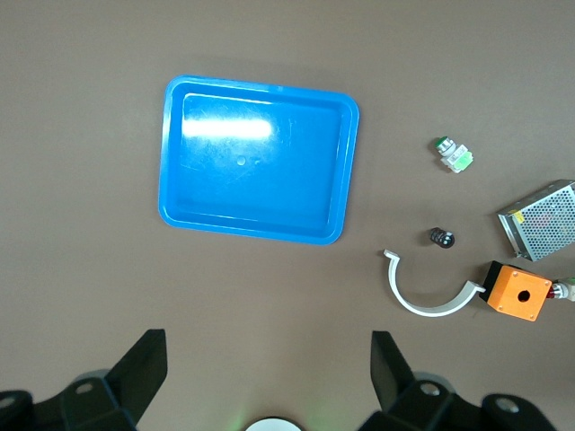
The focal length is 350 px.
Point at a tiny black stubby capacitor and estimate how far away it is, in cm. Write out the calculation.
Position in the image: (444, 238)
Endpoints: (429, 233), (454, 243)
Span in the image = √((454 - 429)² + (243 - 233)²) = 27 px
Real span ≈ 4.6 cm
Depth = focal length × real span / span in the image = 350 × 4.6 / 27 = 59.6 cm
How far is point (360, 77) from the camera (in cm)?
60.2
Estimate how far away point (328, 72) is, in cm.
60.2
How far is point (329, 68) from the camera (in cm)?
60.1
